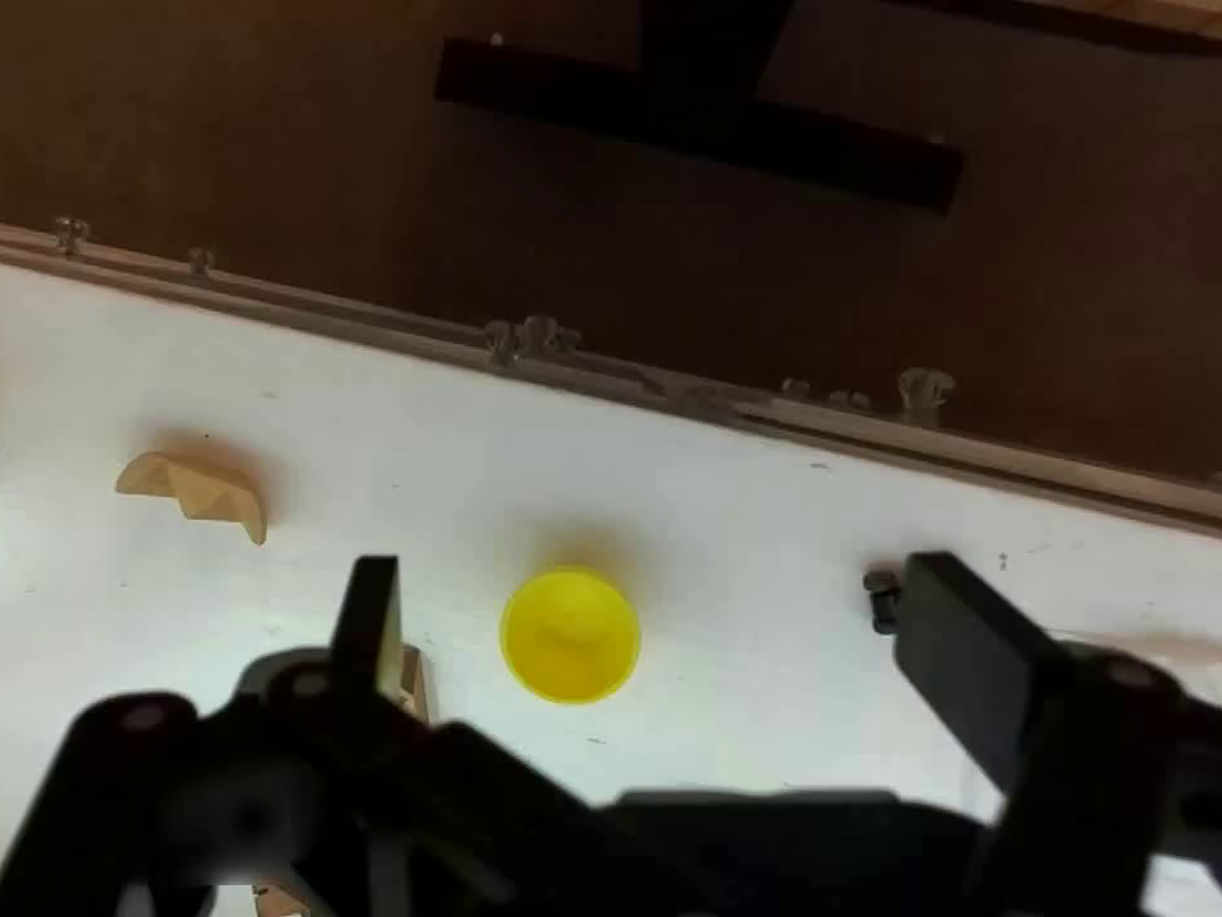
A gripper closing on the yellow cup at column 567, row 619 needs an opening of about 59 mm.
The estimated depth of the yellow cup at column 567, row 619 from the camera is 406 mm.
